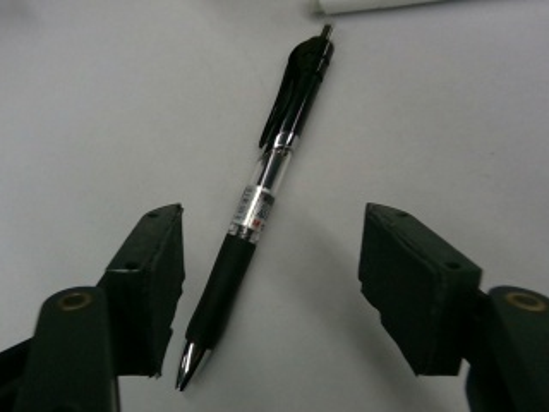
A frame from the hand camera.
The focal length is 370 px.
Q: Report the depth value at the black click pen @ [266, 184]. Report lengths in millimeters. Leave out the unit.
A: 139
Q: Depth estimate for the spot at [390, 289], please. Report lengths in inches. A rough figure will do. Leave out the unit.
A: 3
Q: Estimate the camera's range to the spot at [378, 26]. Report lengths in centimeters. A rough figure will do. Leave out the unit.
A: 16
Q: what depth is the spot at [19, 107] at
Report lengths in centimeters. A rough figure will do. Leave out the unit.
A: 16
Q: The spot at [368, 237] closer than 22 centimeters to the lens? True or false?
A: true
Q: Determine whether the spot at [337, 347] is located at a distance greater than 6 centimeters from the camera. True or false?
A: true
